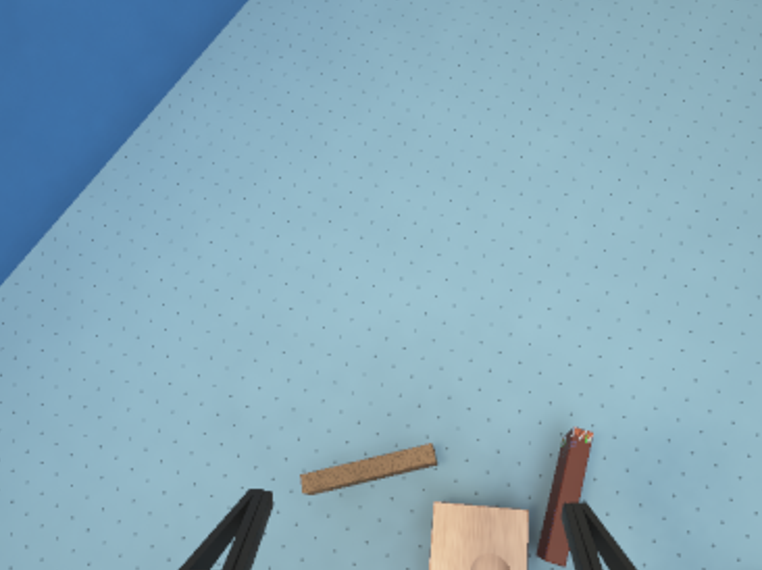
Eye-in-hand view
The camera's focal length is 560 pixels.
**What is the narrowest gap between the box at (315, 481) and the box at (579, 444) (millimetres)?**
87 mm.

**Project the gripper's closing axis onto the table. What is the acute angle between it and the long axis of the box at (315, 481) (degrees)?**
15°.

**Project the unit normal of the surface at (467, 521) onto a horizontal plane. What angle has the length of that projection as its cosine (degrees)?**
90°.

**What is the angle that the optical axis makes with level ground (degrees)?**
65°.

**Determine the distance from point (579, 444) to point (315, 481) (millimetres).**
193 mm.

